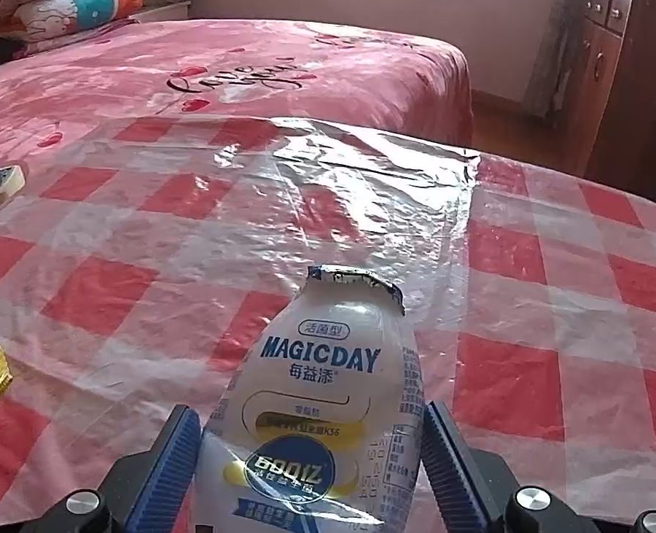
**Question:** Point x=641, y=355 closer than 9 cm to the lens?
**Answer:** no

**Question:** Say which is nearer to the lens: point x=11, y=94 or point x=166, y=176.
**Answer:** point x=166, y=176

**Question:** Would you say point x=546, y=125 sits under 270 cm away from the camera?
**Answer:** yes

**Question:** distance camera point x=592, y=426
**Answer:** around 17.6 cm

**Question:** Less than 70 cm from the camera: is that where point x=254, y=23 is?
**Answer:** no

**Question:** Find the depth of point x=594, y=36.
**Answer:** around 137.9 cm

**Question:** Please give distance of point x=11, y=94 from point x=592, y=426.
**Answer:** around 137.4 cm

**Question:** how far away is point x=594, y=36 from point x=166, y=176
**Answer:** around 179.0 cm

